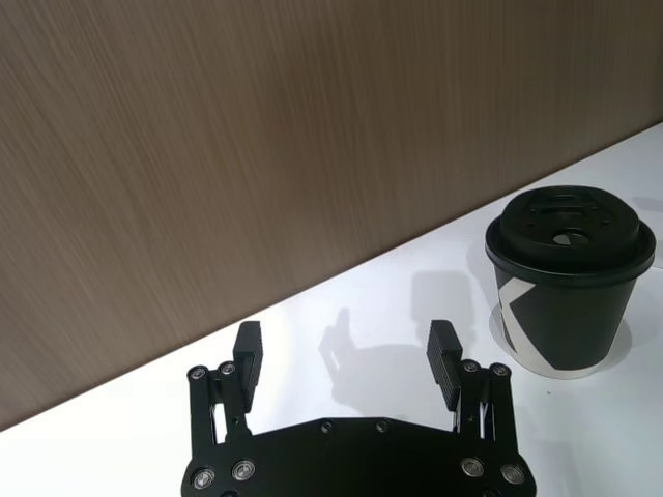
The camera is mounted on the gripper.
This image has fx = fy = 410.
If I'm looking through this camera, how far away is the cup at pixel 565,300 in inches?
9
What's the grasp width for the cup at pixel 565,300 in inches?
3
